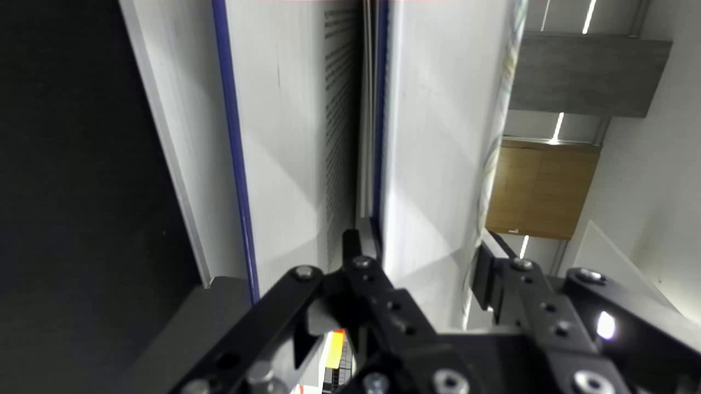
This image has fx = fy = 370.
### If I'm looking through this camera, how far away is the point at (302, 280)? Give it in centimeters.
Around 11.4 centimeters

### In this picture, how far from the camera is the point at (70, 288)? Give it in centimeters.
Around 14.0 centimeters

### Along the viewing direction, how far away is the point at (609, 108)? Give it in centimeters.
Around 312.7 centimeters

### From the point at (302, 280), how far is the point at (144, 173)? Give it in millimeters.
Around 105 millimeters

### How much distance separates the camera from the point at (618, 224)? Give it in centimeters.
Around 316.8 centimeters

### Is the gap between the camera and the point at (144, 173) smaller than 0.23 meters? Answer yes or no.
Yes

